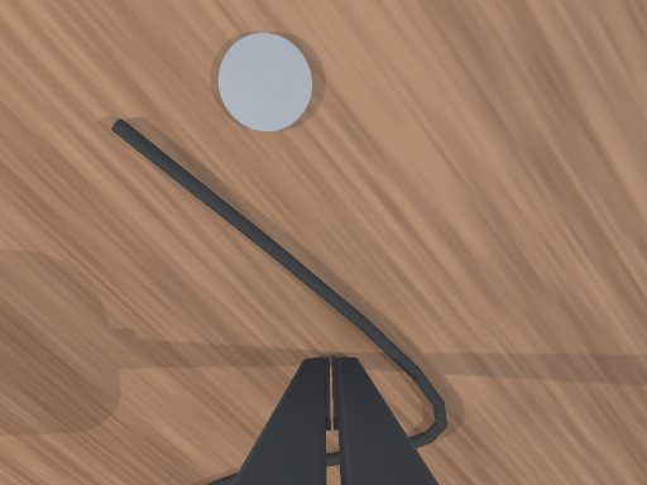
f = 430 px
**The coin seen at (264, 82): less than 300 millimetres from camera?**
Yes.

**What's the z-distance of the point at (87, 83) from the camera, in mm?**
Approximately 116 millimetres.

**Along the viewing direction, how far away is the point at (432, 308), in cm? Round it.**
Approximately 14 centimetres.

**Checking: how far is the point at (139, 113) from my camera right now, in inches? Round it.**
Approximately 5 inches.

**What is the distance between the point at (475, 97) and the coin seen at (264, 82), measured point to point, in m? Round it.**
Approximately 0.06 metres.

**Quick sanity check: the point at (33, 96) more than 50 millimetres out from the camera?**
Yes.

